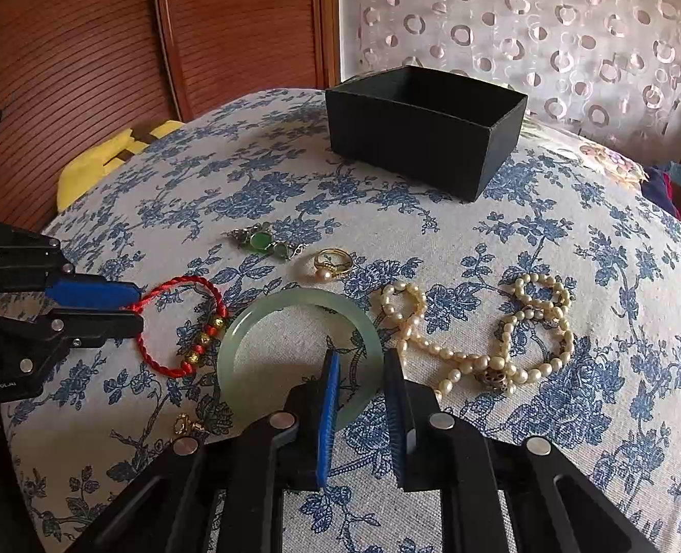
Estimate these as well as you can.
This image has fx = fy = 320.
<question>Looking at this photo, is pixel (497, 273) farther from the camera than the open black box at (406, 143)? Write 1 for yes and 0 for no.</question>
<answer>0</answer>
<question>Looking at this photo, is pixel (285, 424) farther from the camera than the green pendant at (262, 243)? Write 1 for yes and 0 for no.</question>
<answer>0</answer>
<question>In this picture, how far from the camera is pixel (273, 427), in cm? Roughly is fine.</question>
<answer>8 centimetres.</answer>
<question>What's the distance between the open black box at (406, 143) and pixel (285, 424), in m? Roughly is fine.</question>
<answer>0.19 metres.</answer>
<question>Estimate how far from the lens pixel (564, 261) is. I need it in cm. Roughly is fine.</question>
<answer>16 centimetres.</answer>
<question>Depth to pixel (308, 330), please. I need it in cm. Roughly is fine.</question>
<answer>14 centimetres.</answer>
